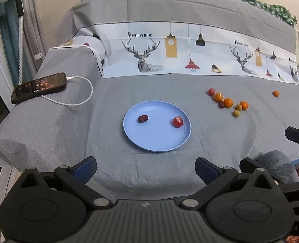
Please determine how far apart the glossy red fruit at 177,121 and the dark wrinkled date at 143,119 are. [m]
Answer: approximately 0.104 m
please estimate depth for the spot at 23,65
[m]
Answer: approximately 0.604 m
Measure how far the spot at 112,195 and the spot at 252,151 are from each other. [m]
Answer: approximately 0.429 m
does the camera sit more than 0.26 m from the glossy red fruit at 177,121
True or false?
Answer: true
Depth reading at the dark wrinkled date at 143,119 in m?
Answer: approximately 0.457 m
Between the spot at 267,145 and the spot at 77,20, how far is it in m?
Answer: approximately 1.004 m
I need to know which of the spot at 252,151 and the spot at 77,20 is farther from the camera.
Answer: the spot at 77,20
